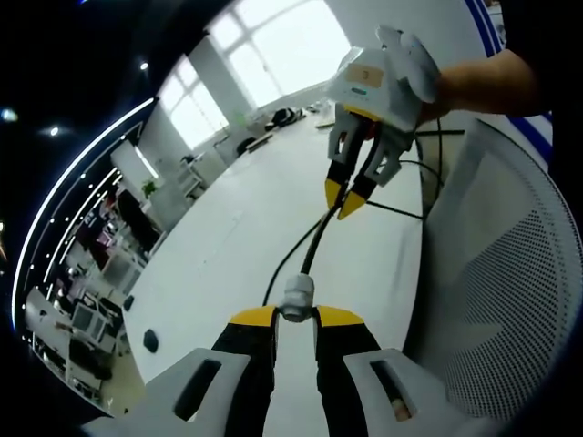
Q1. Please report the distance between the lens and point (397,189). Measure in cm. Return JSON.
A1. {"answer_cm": 42.7}

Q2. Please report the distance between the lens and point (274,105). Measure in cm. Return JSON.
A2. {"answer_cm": 219.1}

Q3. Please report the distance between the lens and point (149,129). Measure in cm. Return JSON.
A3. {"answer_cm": 334.2}

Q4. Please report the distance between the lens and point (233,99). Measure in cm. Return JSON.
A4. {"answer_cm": 228.2}

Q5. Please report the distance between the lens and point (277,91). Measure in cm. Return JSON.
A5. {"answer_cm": 206.2}

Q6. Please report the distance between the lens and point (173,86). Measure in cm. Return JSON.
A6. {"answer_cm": 238.0}

